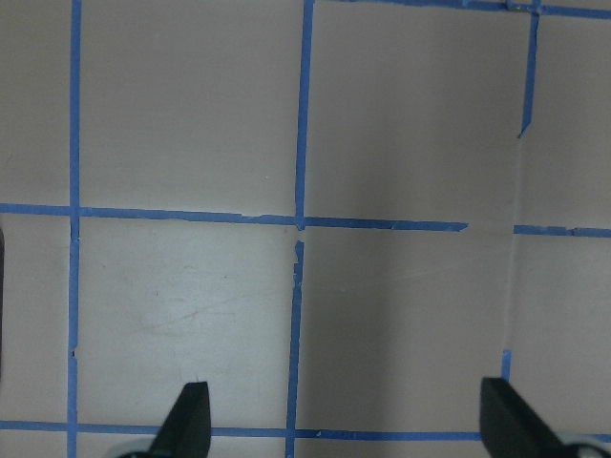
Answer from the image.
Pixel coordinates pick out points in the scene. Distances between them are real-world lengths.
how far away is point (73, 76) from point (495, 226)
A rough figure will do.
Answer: Just about 481 mm.
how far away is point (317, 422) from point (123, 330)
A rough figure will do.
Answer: Just about 238 mm.
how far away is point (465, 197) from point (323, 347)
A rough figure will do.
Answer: Just about 229 mm.
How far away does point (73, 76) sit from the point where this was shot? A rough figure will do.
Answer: Depth: 464 mm.
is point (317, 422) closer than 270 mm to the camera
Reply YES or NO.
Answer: NO
